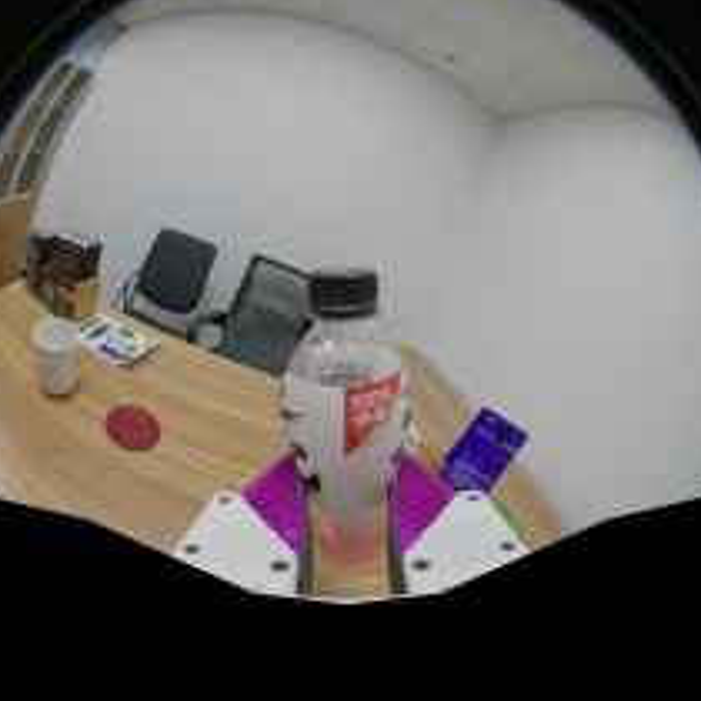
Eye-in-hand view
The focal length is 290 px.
1. Now find how far the spot at pixel [522, 252] is from the spot at pixel [492, 205]. Use m.
0.47 m
2. Could you estimate how far the spot at pixel [492, 205] is from the camera? Use m.
1.42 m
3. How much more distant from the viewpoint is the spot at pixel [428, 298] than the spot at pixel [522, 252]? Use m.
0.61 m
4. Is the gap between the camera and the spot at pixel [158, 372] smaller than 1 m? Reply YES or NO.
YES
5. Quick check: how far is the spot at pixel [428, 298] from the spot at pixel [158, 372]? Use m.
1.61 m
6. From the spot at pixel [485, 355], how far is the spot at pixel [171, 175]? Use m.
1.96 m
